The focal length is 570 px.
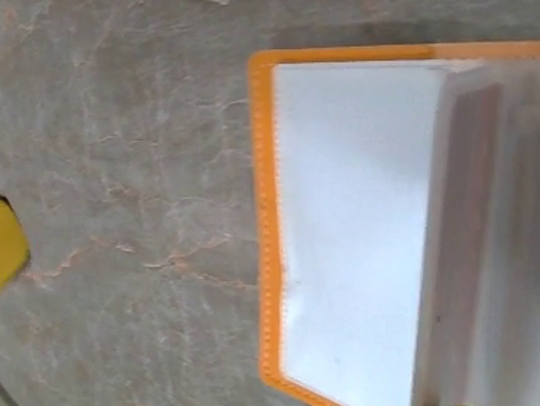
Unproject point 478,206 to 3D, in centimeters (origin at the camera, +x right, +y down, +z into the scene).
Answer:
(4.5, 0.1, 12.0)

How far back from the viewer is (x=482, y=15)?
120 mm

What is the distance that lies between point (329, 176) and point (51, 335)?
259mm

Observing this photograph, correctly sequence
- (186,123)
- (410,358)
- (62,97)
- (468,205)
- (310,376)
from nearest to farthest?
(468,205) < (410,358) < (310,376) < (186,123) < (62,97)

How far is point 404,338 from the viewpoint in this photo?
0.139 meters

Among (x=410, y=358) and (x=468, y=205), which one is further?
(x=410, y=358)

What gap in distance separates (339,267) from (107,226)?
0.147 m

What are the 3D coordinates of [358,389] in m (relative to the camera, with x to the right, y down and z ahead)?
(0.025, 0.053, 0.158)

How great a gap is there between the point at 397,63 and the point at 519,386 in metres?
0.076

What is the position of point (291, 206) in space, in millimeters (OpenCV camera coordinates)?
(6, 1, 163)

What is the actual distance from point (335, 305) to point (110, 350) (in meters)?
0.170

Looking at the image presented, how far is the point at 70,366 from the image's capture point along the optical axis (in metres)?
0.330

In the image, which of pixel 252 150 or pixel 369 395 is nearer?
pixel 369 395

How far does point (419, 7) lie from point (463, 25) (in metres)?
0.013

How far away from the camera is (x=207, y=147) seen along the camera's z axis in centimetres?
19.9

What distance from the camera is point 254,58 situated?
175 mm

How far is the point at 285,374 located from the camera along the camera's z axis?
0.608 feet

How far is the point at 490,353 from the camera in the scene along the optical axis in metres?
0.123

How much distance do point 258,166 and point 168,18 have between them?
6.8 cm

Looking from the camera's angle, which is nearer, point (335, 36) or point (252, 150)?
point (335, 36)

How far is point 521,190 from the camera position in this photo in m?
0.118

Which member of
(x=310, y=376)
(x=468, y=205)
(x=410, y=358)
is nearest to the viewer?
(x=468, y=205)

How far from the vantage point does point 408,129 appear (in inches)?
5.01
